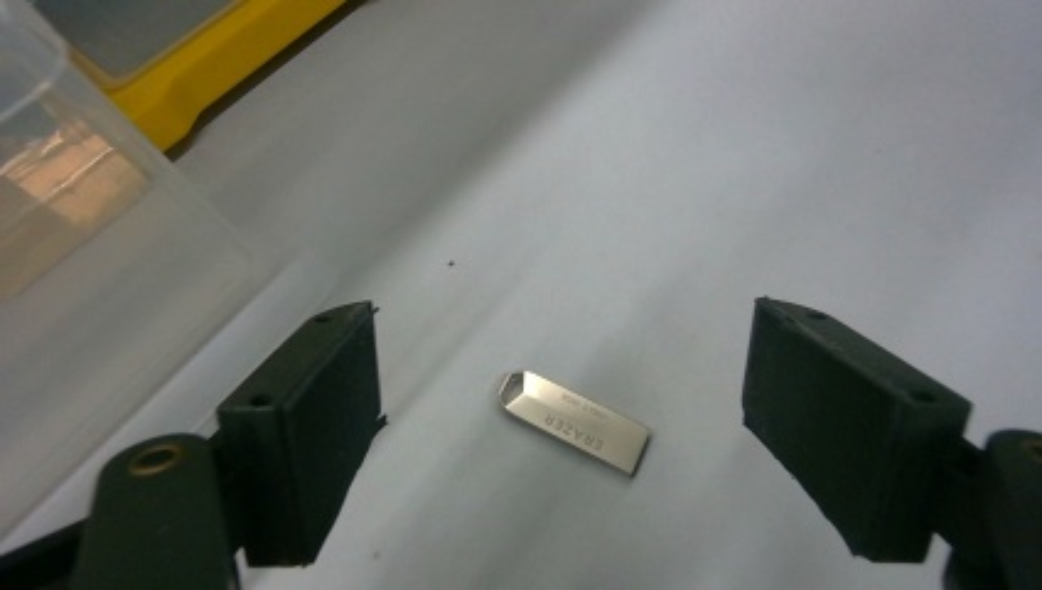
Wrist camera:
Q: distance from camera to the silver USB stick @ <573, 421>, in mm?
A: 130 millimetres or so.
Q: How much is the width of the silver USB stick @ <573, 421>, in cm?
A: Best guess: 1.2 centimetres.
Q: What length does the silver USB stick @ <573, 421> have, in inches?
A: close to 1.5 inches
